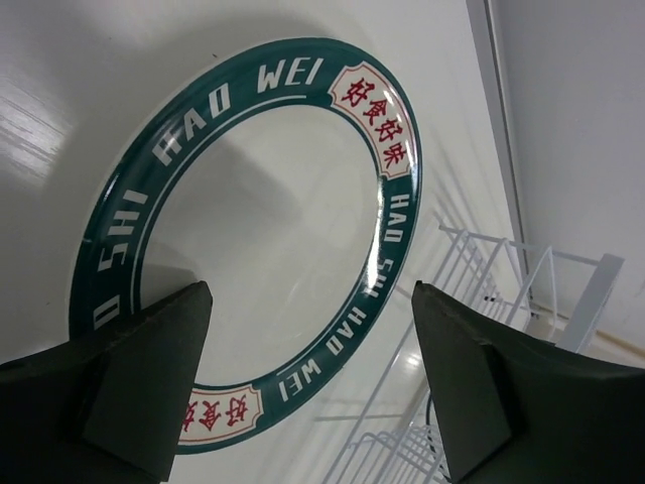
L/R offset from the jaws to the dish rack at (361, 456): Right by 0.039 m
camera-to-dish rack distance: 0.366 m
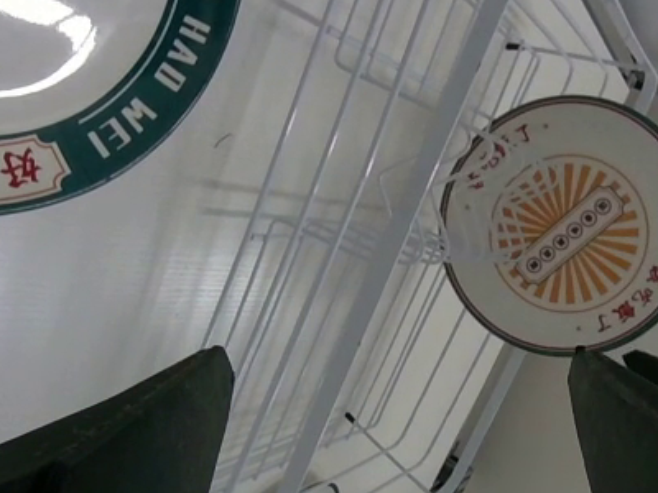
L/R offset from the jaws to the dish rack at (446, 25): Right by 0.024 m
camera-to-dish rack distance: 0.434 m
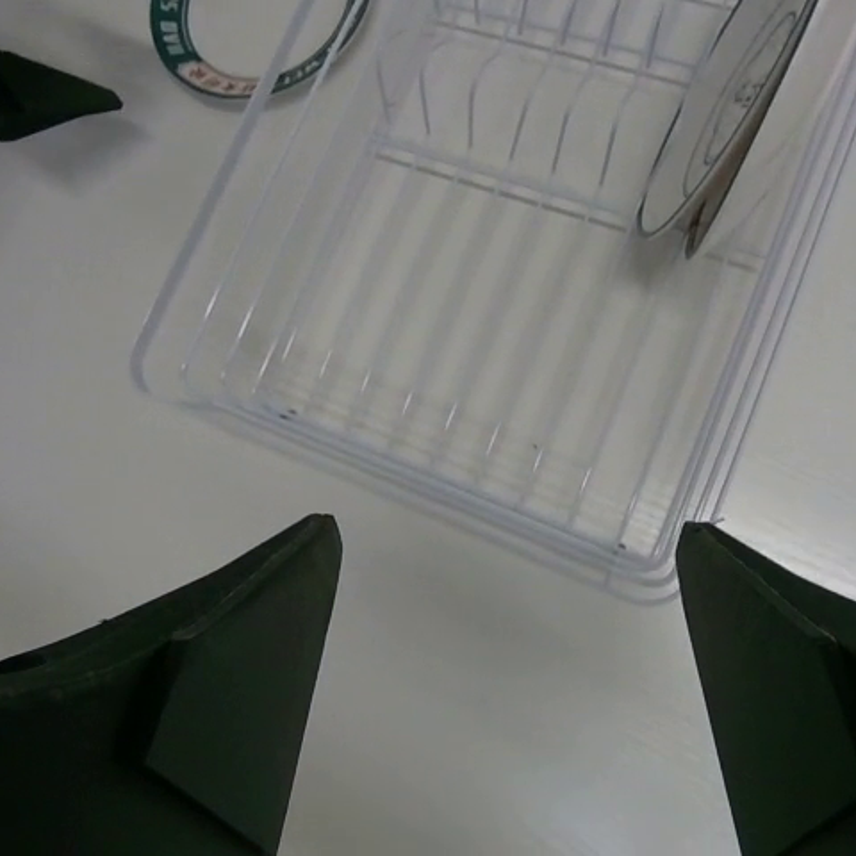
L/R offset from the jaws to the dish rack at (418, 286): Left by 0.060 m
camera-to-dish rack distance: 0.473 m
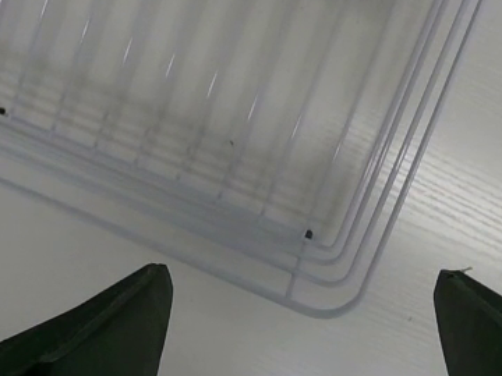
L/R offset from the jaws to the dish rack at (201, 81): Left by 0.068 m
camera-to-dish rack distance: 0.376 m
